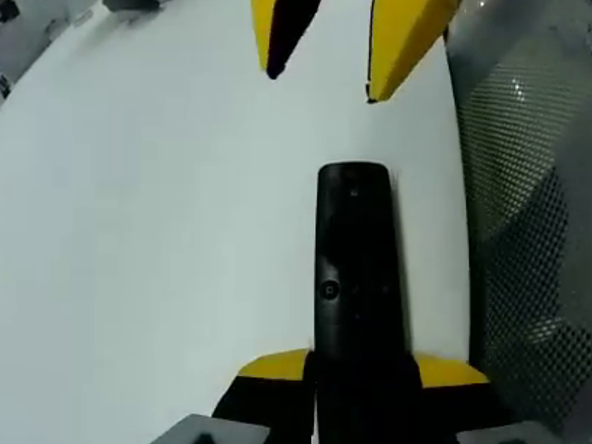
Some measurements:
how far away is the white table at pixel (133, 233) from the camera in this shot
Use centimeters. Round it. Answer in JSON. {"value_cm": 20}
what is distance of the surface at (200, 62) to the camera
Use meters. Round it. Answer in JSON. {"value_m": 0.28}
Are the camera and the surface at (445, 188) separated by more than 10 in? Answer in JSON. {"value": false}
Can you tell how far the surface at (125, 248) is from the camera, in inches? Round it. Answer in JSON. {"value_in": 8}
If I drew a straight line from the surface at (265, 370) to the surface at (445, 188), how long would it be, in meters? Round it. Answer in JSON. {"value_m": 0.14}
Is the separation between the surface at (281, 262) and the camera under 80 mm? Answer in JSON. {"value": false}
